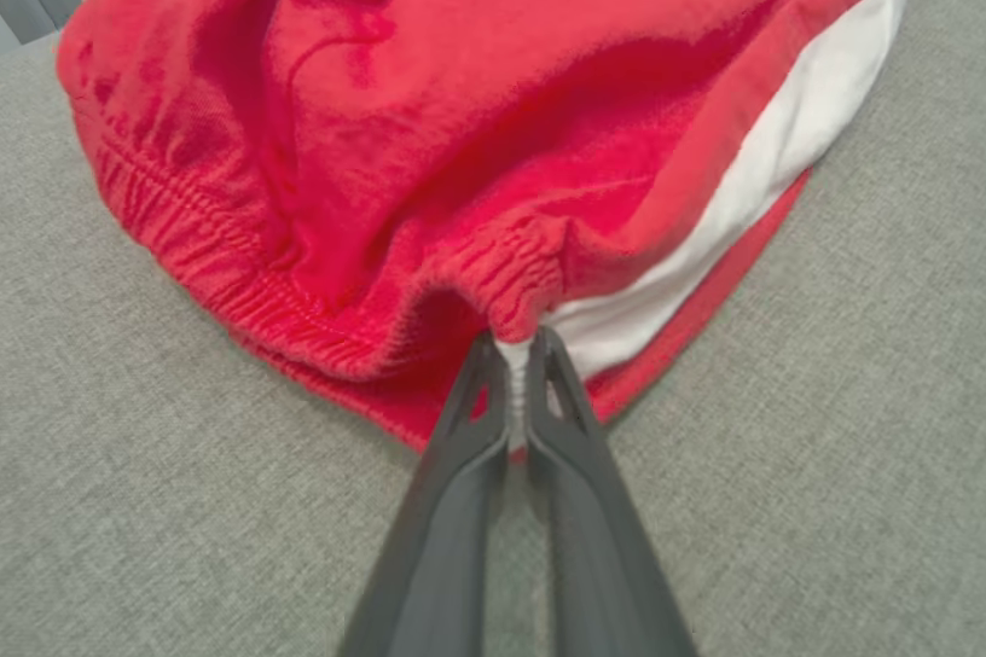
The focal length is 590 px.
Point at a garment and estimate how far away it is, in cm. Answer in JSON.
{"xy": [469, 126], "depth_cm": 13.5}
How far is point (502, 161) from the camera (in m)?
0.15
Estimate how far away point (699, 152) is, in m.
0.15
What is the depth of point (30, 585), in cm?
11.6
